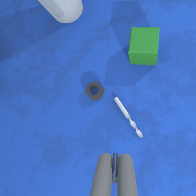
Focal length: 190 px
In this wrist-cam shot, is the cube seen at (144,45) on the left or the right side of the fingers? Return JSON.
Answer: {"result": "right"}
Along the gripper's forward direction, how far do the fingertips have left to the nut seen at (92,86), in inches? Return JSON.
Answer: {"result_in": 6.4}
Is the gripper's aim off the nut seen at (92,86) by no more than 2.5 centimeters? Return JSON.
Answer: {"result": false}
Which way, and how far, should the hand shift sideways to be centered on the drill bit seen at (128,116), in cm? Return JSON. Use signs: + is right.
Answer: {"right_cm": 1.6}
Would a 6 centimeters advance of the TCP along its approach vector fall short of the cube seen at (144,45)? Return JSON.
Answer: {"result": true}
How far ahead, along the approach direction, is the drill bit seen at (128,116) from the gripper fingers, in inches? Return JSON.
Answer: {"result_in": 5.5}
